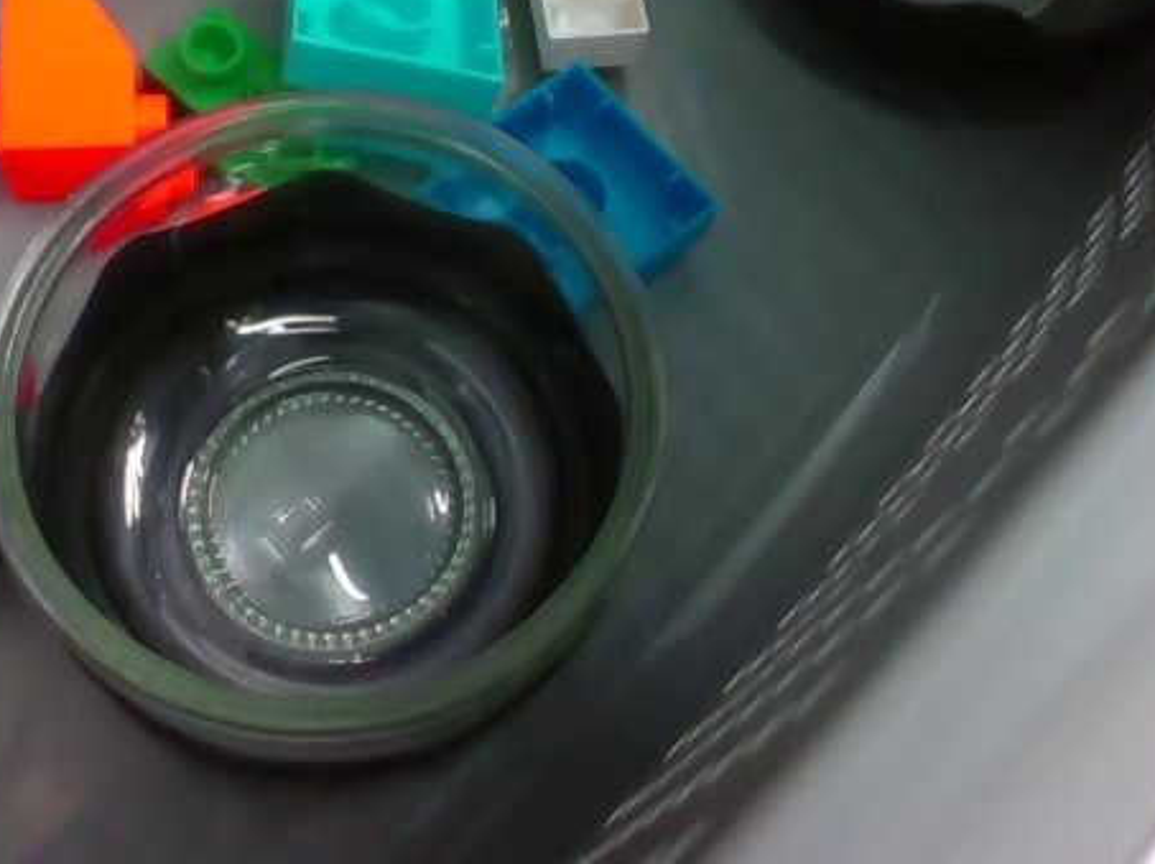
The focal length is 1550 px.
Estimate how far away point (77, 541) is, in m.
0.185
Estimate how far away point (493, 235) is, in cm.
19.8
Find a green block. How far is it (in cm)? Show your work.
Pixel: (217, 62)
Opposite edges: (184, 103), (254, 33)
Apparent size = sqrt((254 - 184)**2 + (103 - 33)**2) = 99 px
Actual size ~ 1.5 cm
Distance = focal length * actual size / apparent size = 1550 * 1.5 / 99 = 23.5 cm
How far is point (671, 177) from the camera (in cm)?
23.0
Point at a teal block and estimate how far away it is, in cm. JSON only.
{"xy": [393, 8], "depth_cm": 23.6}
